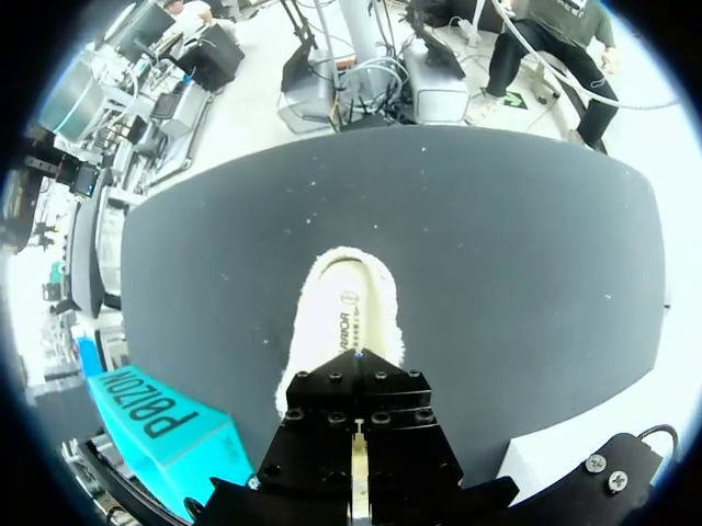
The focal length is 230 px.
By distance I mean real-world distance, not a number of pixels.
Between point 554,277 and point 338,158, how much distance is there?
273 millimetres

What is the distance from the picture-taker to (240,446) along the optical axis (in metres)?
0.251

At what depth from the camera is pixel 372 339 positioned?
6.99 inches

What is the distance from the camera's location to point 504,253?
19.8cm

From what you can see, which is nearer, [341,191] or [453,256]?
[453,256]

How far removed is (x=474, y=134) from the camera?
0.675 feet

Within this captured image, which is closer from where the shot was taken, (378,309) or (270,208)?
(378,309)

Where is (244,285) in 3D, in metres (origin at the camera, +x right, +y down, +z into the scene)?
(-0.134, 0.019, 0.252)

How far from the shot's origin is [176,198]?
292mm

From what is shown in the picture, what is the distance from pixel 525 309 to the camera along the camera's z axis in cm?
19.0

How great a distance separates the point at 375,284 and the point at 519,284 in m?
0.152

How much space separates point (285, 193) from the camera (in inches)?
9.65

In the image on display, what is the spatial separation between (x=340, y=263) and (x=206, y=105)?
2073 mm

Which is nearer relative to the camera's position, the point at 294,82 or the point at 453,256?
the point at 453,256

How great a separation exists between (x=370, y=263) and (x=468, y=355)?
0.139m

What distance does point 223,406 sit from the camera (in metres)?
0.259

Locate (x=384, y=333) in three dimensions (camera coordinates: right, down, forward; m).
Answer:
(0.018, 0.043, 0.152)

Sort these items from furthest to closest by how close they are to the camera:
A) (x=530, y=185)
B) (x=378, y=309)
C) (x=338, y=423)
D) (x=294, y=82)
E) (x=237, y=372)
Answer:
(x=294, y=82)
(x=237, y=372)
(x=530, y=185)
(x=378, y=309)
(x=338, y=423)

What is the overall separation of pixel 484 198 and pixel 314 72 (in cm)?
97.3

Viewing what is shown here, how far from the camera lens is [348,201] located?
0.756ft

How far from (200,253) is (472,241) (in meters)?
0.338

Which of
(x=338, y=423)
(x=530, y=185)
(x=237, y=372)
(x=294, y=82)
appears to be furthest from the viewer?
(x=294, y=82)

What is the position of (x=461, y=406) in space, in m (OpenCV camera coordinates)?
(0.112, 0.146, 0.199)
